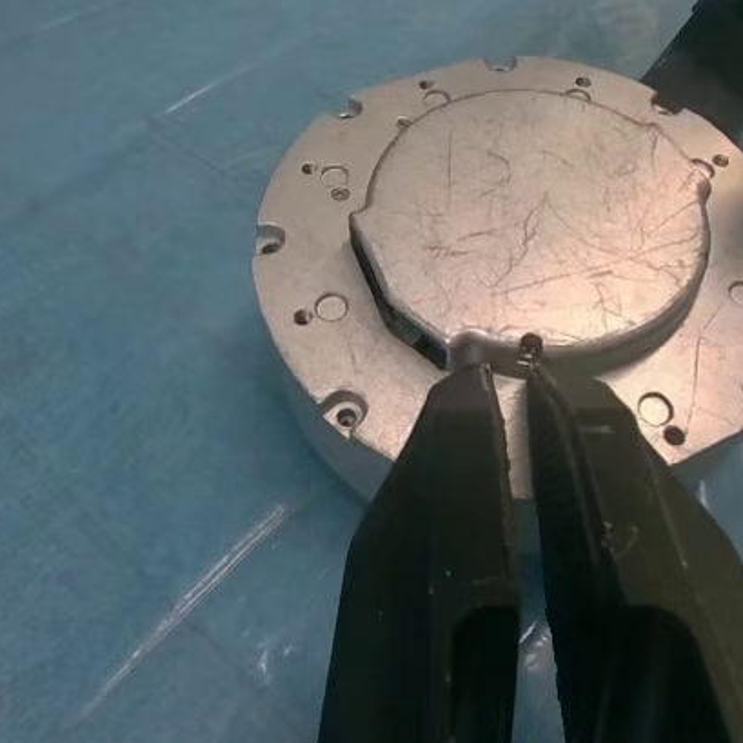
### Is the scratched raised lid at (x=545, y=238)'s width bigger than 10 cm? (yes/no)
no

